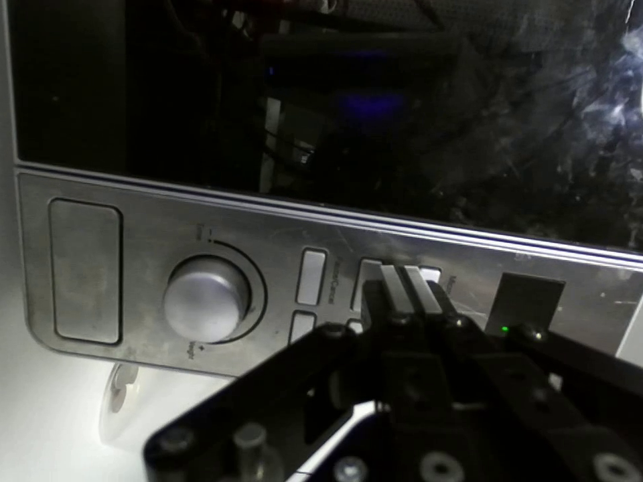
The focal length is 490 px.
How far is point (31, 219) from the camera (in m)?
0.192
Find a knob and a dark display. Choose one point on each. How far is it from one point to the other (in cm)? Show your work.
Knob: at (206, 298), depth ~ 18.3 cm
Dark display: at (525, 300), depth ~ 18.6 cm
Difference in the image plane ~ 12.0 cm
Depth difference = 18.6 - 18.3 = 0.3 cm
Total distance = sqrt(difference in the image plane**2 + depth difference**2) = sqrt(12.0**2 + 0.3**2) = 12.0 cm
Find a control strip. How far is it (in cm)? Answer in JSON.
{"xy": [270, 244], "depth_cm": 18.6}
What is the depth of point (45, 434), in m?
0.271
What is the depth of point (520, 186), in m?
0.172
